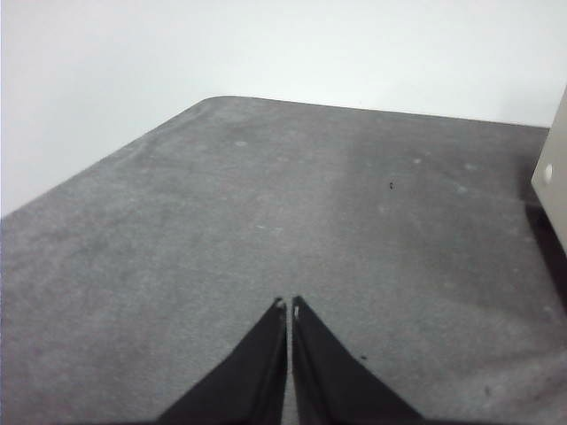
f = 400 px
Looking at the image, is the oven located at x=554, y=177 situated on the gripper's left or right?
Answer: right
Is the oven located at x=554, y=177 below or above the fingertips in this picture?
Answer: above
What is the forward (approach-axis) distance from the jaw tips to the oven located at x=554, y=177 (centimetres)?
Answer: 23.7
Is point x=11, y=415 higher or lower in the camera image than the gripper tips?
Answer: lower
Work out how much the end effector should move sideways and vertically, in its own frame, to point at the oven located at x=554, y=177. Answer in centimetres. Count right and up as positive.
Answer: (23.0, -2.4)
